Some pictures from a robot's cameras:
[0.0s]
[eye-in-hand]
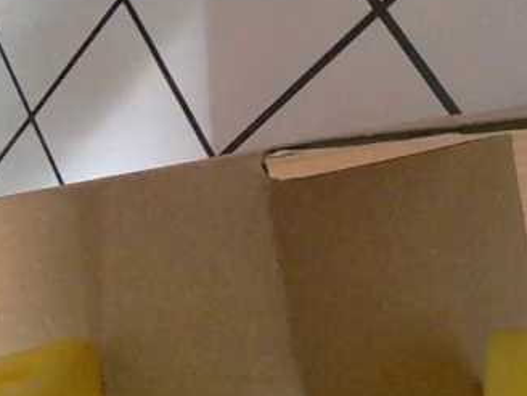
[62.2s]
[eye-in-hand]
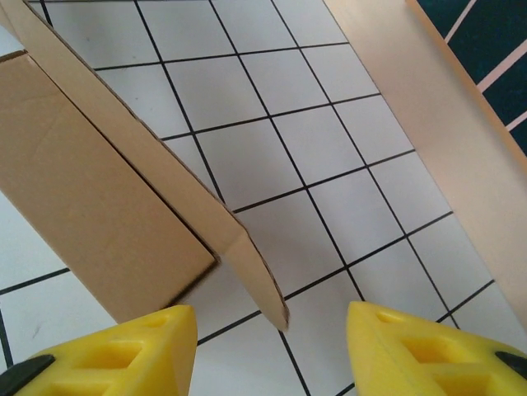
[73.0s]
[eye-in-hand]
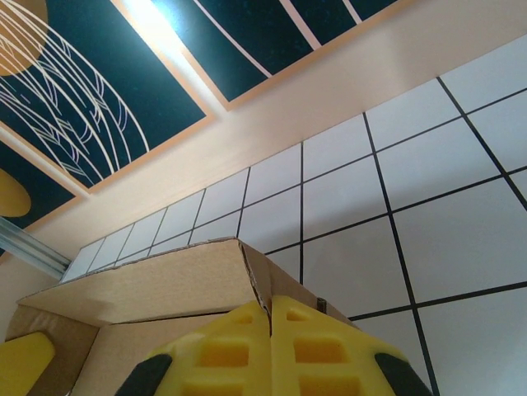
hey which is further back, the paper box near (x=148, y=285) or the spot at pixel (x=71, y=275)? spot at pixel (x=71, y=275)
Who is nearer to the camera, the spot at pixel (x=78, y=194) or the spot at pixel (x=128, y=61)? spot at pixel (x=128, y=61)
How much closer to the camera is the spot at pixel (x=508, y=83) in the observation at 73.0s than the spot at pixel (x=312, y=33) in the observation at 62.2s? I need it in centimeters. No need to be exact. 15
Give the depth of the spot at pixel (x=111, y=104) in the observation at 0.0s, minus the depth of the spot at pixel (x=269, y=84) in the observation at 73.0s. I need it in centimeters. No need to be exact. -13
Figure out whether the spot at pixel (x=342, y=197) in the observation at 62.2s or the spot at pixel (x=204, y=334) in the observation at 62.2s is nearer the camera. spot at pixel (x=204, y=334) in the observation at 62.2s
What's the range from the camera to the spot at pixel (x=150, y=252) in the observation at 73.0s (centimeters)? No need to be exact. 56
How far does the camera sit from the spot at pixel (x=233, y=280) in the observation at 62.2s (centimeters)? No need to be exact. 31
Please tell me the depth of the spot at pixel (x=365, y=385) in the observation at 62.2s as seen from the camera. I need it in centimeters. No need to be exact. 8
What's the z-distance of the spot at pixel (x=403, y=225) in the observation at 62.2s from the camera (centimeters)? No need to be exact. 40
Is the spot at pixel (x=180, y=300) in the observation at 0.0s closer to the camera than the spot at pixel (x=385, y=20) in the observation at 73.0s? Yep
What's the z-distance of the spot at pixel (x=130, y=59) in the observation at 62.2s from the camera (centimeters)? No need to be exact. 37
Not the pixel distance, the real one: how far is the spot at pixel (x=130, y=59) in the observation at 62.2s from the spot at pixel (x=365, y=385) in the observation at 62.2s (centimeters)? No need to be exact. 40
